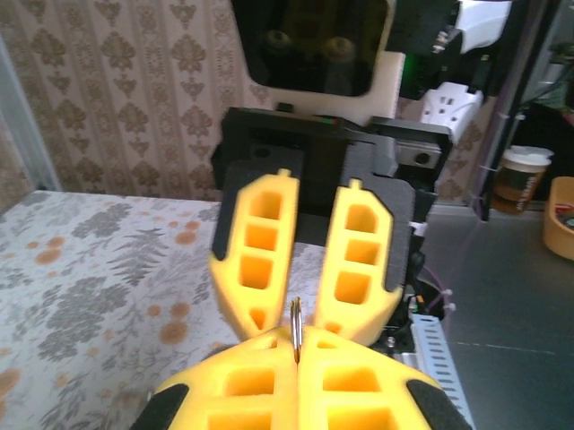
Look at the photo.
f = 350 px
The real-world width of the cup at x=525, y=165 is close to 3.3 inches.
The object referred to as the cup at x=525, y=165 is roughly 5.6 inches long.
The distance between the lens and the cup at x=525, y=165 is 27.8 inches.
